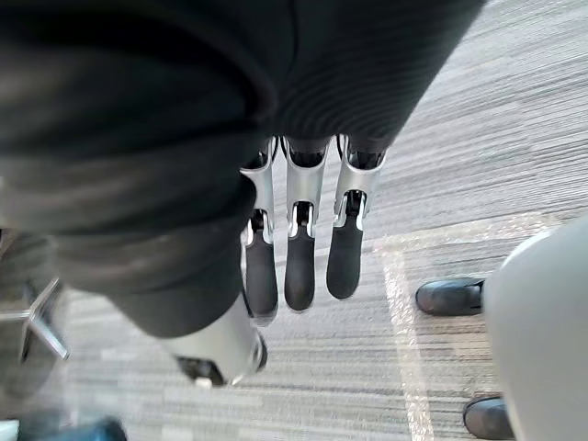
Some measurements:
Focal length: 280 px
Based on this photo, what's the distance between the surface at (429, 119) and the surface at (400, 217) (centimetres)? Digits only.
20.5
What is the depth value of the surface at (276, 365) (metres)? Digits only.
0.642
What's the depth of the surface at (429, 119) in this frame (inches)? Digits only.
21.9
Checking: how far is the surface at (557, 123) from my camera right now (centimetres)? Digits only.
46.4
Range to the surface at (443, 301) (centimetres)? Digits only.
49.1
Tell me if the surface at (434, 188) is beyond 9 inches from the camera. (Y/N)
Y
